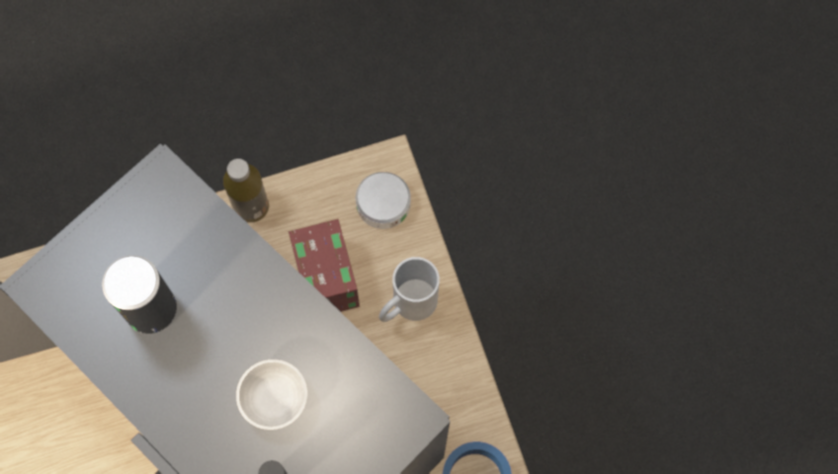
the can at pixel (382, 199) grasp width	0.08 m
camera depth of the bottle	1.76 m
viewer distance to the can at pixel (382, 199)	1.85 m
